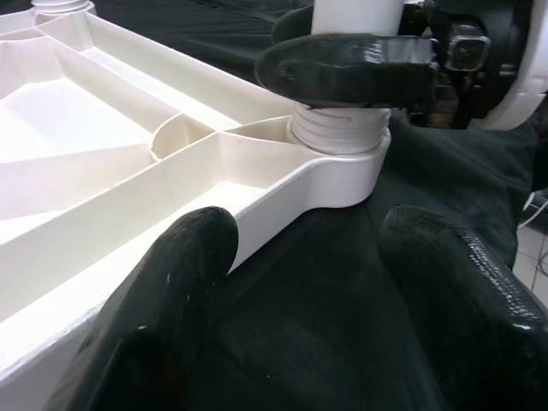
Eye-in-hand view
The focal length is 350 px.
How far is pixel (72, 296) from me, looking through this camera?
0.126 metres
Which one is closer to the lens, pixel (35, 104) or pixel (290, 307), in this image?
pixel (290, 307)
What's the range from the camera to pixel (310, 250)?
0.153 metres
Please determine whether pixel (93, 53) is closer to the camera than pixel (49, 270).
nope
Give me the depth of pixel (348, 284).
0.139 metres
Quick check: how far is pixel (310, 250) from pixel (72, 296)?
0.093 metres
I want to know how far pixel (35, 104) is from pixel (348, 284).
0.235 metres
